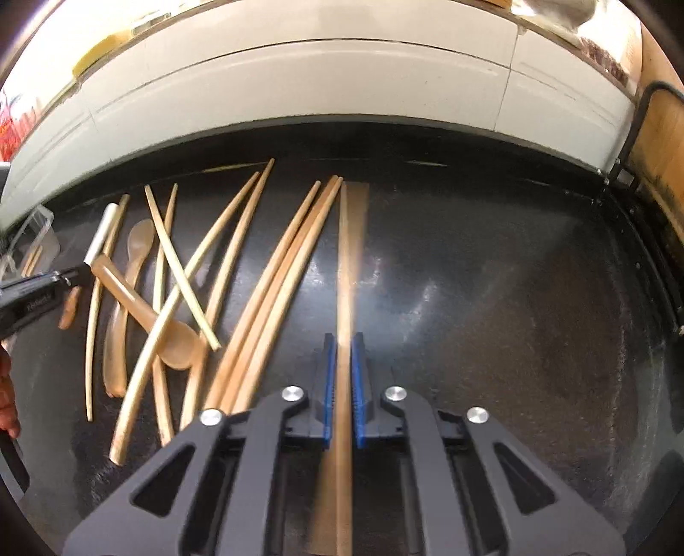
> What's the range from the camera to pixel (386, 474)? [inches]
3.8 inches
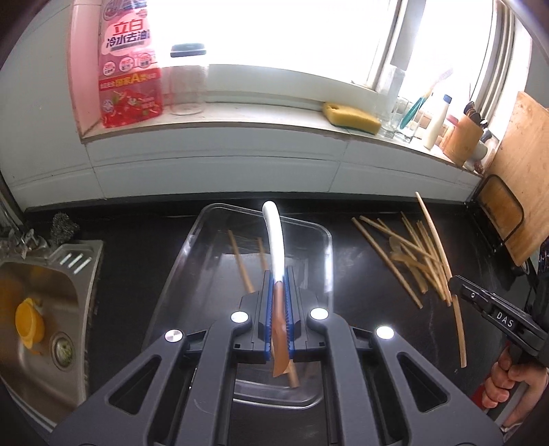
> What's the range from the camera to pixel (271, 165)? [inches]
13.3 inches
